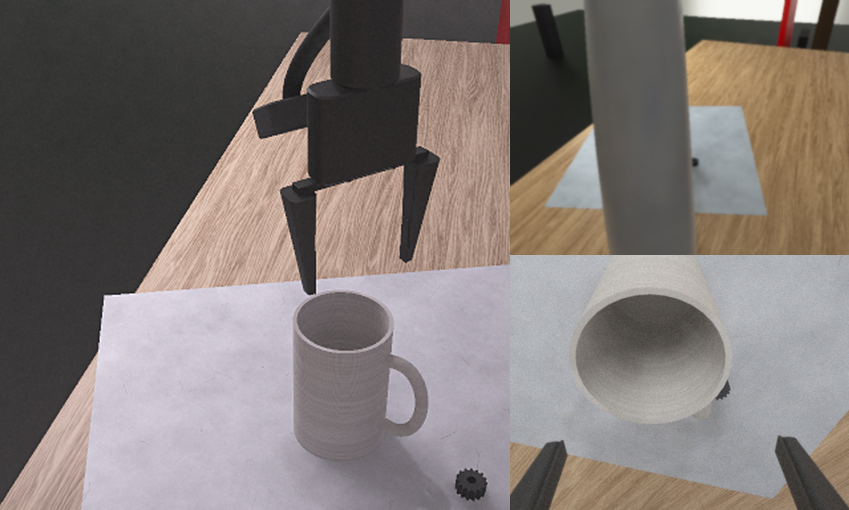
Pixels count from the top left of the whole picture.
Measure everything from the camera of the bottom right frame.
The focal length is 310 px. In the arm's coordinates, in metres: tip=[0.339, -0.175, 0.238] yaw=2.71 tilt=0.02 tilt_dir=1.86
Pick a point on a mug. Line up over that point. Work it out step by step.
Mug: at (652, 335)
Where the gripper would land: (665, 291)
Gap right in the picture ≈ -0.011 m
Gap up in the picture ≈ -0.028 m
Picture right, in the arm's axes = (cos(yaw), sin(yaw)) = (cos(2.71), sin(2.71)) = (-0.908, 0.418)
Picture up, in the arm's axes = (-sin(yaw), cos(yaw)) = (-0.418, -0.908)
Move = gap right · picture right + gap up · picture up = -0.011 · (-0.908, 0.418) + (-0.028) · (-0.418, -0.908) = (0.022, 0.021) m
Goal = tip + move = (0.339, -0.175) + (0.022, 0.021) = (0.361, -0.154) m
Length of the move = √(0.022² + 0.021²) = 0.030 m
Lined up before the move (within 0.02 m)? 0.030 ≥ 0.02, so no
